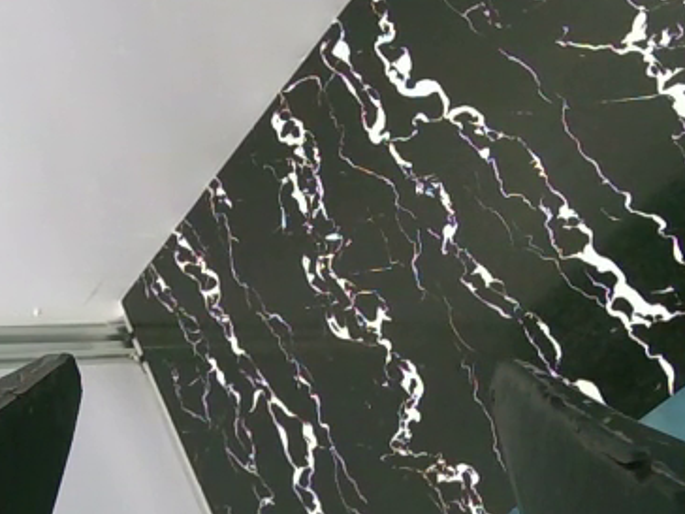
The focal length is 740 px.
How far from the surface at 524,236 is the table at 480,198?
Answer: 4.0 centimeters
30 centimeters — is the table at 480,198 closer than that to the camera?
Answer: No
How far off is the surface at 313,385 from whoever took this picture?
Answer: 57.1 centimeters
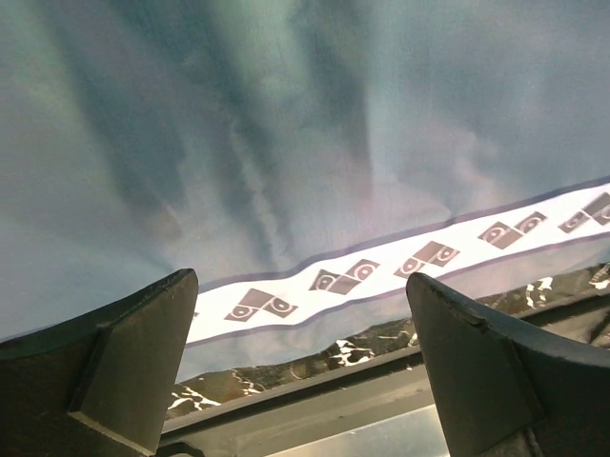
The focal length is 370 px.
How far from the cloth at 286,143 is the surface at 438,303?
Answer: 7.9 centimeters
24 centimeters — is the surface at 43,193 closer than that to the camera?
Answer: Yes
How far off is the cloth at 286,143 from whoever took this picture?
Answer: 14.2 centimeters
